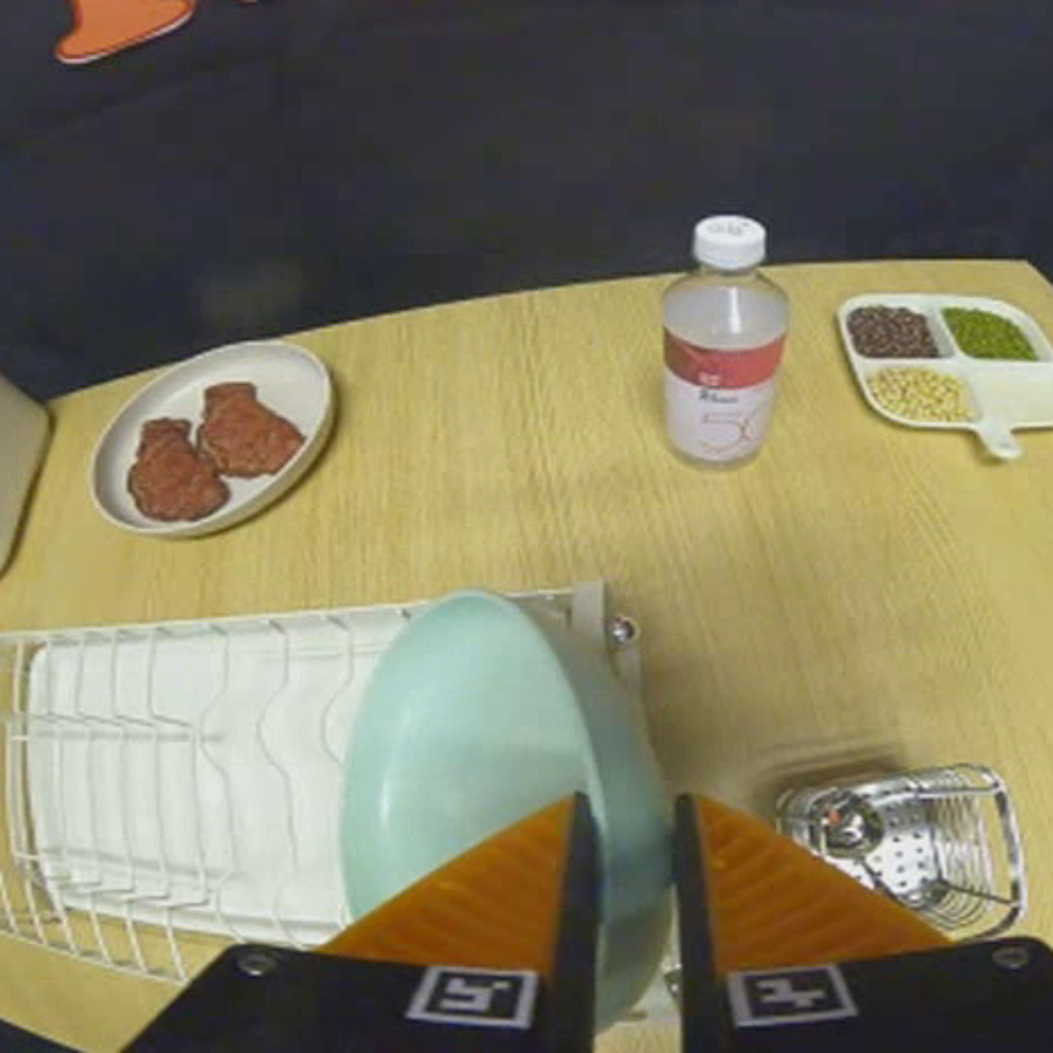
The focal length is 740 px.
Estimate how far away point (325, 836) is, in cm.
33.2
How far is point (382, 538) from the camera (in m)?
0.42
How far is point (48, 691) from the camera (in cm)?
37.3
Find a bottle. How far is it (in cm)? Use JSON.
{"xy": [729, 314], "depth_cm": 31.0}
